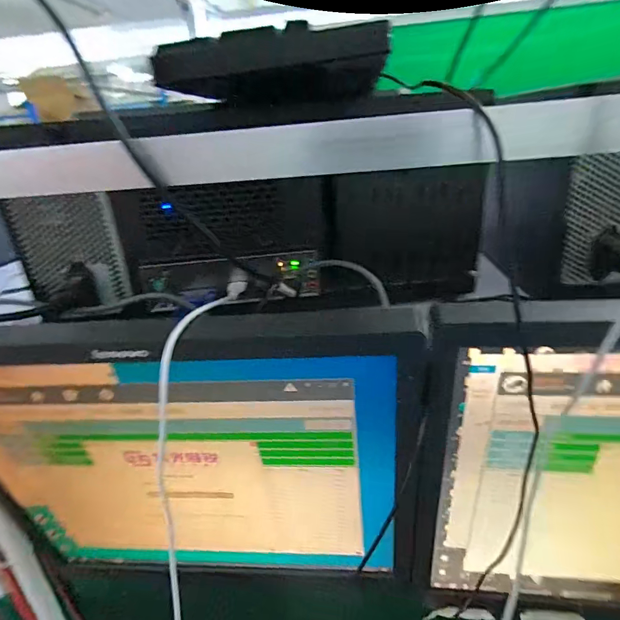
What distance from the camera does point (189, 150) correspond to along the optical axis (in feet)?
0.725

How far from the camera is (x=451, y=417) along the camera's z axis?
0.895ft

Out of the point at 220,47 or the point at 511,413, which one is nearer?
the point at 220,47

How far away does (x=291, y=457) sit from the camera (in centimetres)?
30.2

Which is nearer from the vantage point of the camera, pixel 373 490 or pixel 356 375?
pixel 356 375

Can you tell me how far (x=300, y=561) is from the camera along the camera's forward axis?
15.45 inches

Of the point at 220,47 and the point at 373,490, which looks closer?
the point at 220,47

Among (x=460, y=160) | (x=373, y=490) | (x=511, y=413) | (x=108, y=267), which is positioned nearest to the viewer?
(x=460, y=160)

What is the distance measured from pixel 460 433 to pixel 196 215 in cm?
27.1

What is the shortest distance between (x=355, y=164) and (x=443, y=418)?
0.578ft

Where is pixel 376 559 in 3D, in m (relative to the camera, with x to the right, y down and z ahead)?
(0.063, 0.238, 0.382)

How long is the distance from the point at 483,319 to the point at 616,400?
10.6 centimetres

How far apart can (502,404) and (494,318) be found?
0.068 m

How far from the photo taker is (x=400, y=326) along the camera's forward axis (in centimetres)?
24.1

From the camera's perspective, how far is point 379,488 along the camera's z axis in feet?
1.029

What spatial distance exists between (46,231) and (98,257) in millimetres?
44

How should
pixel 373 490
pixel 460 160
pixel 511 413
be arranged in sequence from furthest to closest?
1. pixel 373 490
2. pixel 511 413
3. pixel 460 160

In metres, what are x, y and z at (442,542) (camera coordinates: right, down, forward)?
(0.112, 0.197, 0.339)

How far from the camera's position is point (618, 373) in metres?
0.244

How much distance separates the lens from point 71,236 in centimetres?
34.3

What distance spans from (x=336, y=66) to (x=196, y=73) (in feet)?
0.278

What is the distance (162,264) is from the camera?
1.188ft

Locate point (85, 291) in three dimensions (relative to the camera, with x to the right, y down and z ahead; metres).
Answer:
(-0.202, -0.016, 0.360)
